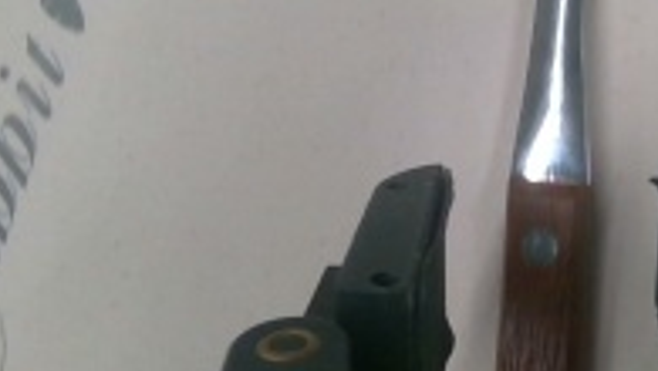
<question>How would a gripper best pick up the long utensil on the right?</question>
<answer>Close gently across its handle</answer>
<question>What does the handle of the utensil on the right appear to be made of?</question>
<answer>Brown wood</answer>
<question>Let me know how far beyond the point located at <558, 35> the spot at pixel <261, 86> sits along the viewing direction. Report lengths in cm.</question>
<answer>3.0 centimeters.</answer>
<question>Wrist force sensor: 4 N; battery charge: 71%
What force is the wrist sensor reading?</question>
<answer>4 N</answer>
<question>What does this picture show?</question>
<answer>A dark gripper finger reaches over a pale surface with grey printed lettering, next to a metal utensil with a riveted brown wooden handle.</answer>
